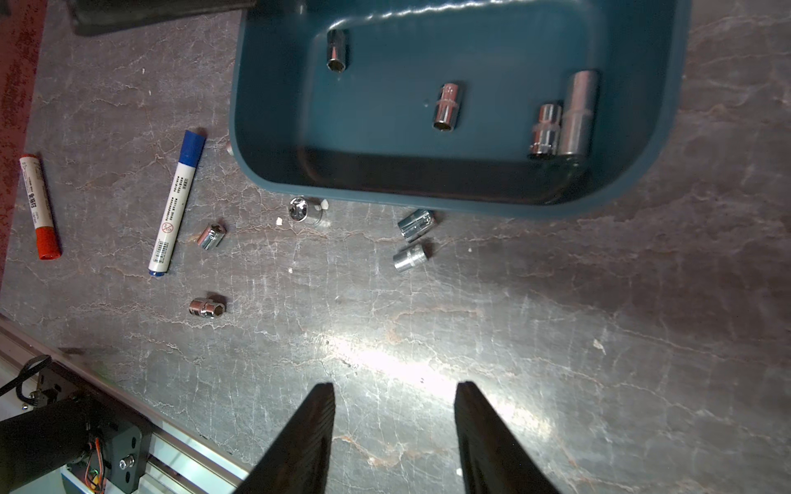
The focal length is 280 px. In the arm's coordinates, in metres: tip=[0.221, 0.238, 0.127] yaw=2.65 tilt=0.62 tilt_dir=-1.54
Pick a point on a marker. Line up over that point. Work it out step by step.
Marker: pixel (193, 141)
Spot straight below the gripper: (445, 326)
Error right in the image ≈ -0.246 m
Error up in the image ≈ 0.156 m
Image right, in the arm's axes = (cos(yaw), sin(yaw)) = (cos(2.65), sin(2.65)) = (-0.882, 0.472)
Image up, in the arm's axes = (-sin(yaw), cos(yaw)) = (-0.472, -0.882)
Move = error right × image right + error up × image up = -0.246 × (-0.882, 0.472) + 0.156 × (-0.472, -0.882) = (0.143, -0.254) m
Goal = tip + move = (0.221, 0.238) + (0.143, -0.254) = (0.364, -0.016) m
Length of the move = √(0.143² + (-0.254)²) = 0.291 m
Lined up to begin with (within 0.02 m)? 0.291 ≥ 0.02, so no
